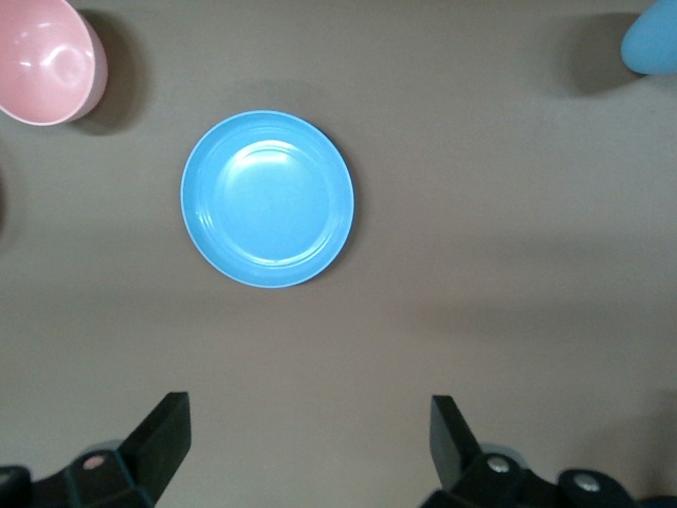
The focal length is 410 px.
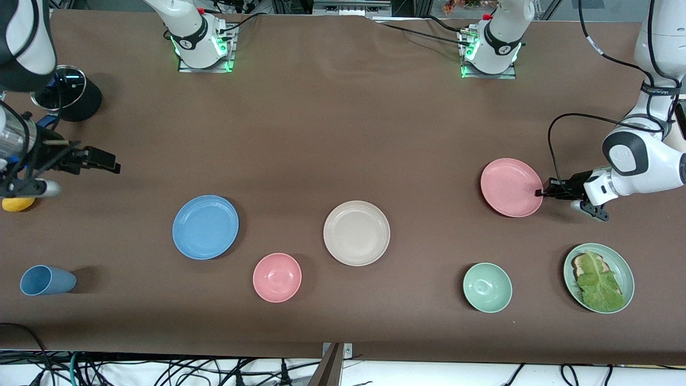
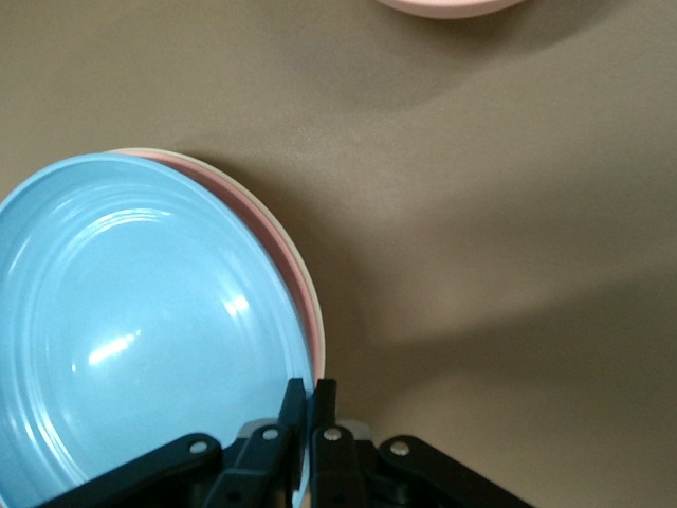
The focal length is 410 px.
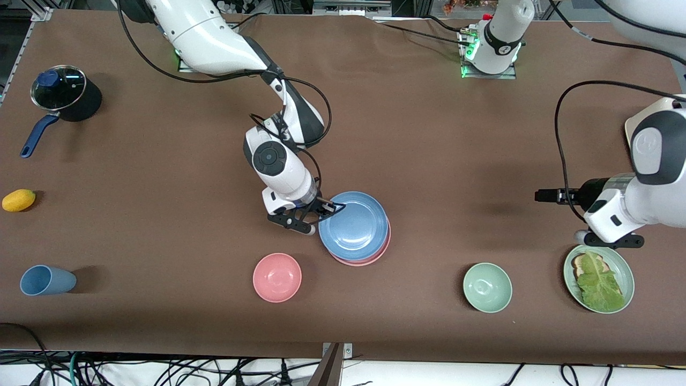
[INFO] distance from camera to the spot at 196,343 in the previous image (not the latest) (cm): 16.7
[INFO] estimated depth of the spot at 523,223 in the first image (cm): 45.9
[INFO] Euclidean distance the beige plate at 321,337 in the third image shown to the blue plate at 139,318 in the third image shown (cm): 7.6
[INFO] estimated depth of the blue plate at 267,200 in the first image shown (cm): 47.7
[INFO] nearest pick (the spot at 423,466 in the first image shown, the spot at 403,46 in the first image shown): spot at 403,46 in the first image shown
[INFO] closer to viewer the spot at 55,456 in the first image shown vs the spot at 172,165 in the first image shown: spot at 172,165 in the first image shown
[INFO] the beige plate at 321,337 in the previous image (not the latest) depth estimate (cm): 17.0
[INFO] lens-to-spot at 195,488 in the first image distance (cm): 58.9
